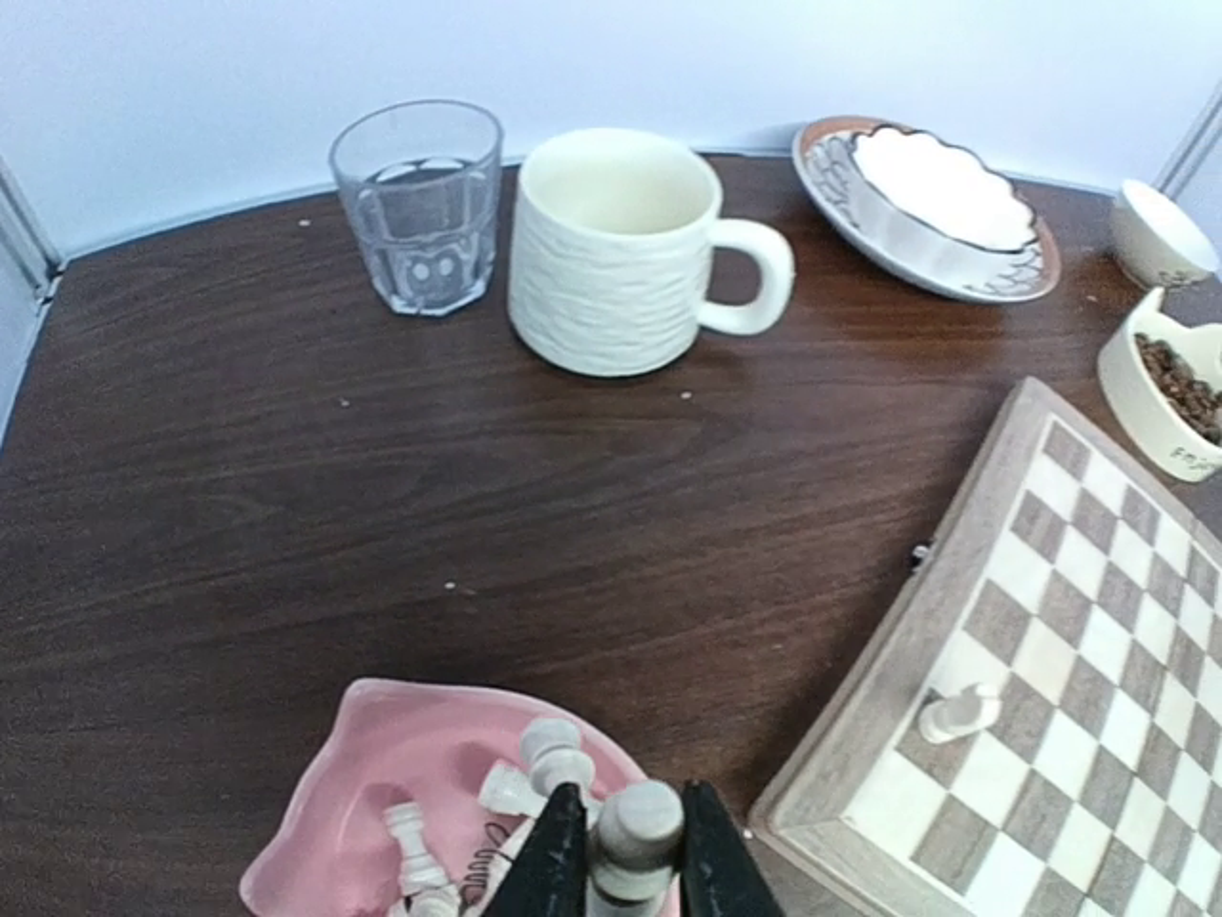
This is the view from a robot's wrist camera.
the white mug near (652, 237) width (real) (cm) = 12.8
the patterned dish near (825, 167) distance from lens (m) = 0.379
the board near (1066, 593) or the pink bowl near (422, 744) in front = pink bowl
